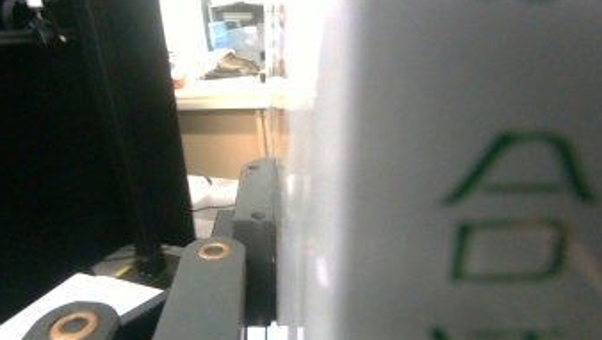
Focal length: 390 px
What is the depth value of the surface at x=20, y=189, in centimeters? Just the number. 116.3
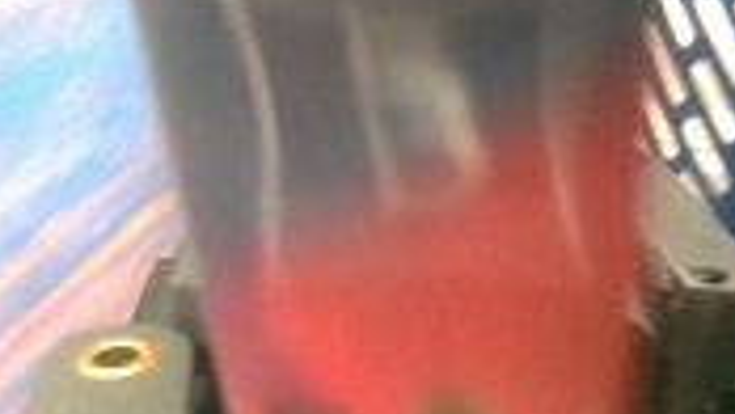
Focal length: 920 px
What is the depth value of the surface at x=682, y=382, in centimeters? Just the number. 7.7
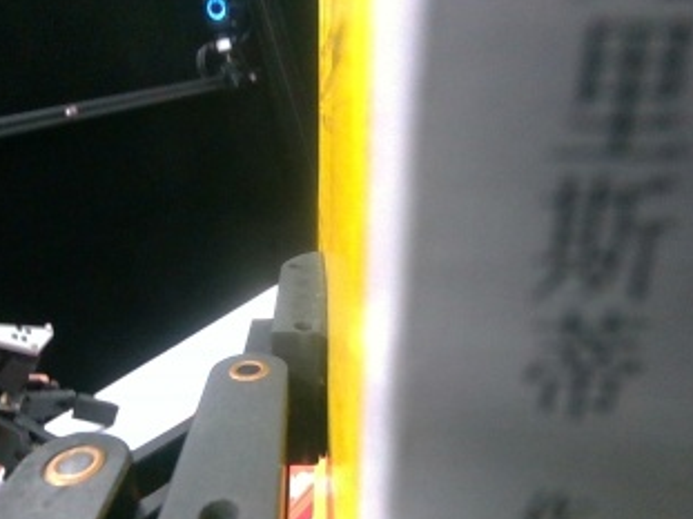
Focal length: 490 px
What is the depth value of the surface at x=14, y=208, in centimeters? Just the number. 108.2
